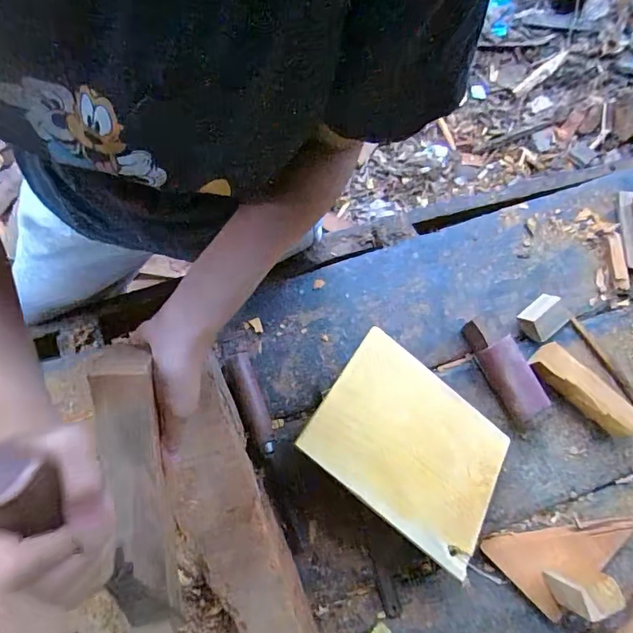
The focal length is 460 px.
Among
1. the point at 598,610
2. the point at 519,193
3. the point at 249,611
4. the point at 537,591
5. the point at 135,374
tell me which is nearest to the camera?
the point at 135,374

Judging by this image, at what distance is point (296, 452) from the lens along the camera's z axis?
622 millimetres

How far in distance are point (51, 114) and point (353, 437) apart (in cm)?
43.3

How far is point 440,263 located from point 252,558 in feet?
1.55

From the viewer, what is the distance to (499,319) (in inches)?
24.93

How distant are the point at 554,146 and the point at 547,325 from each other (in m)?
0.93

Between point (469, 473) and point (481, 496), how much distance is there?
0.03 meters

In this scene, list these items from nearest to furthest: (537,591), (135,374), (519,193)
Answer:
(135,374) → (537,591) → (519,193)

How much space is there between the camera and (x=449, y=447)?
1.915 feet

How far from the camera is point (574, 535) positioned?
0.60 meters

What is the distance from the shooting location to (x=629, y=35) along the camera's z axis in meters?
1.42

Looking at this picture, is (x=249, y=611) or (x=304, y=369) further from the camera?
(x=304, y=369)

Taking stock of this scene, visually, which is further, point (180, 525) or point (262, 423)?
point (262, 423)

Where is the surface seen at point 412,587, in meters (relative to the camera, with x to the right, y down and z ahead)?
(0.121, 0.344, 0.591)

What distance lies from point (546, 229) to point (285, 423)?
19.53 inches

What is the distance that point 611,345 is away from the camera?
0.68m

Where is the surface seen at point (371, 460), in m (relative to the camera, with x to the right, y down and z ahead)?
(0.065, 0.170, 0.550)

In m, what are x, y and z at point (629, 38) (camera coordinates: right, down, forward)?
(0.967, -0.858, 1.415)

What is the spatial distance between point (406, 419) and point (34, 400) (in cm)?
42.2

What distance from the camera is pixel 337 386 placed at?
561mm

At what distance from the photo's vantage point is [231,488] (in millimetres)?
462

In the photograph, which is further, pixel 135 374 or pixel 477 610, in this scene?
pixel 477 610

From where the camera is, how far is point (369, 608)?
22.99 inches
